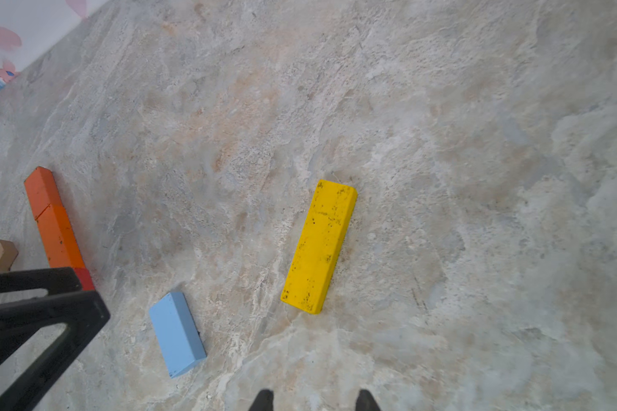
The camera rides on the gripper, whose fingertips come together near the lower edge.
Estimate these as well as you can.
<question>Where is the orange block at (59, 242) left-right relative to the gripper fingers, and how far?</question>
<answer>279 mm left</answer>
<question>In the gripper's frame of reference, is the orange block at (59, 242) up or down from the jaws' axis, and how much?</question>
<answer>48 mm down</answer>
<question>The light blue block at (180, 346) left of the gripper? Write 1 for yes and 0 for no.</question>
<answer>1</answer>
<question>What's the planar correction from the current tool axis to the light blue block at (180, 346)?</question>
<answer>113 mm left, then 87 mm down</answer>
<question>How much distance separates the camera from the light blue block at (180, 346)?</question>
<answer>234 mm</answer>
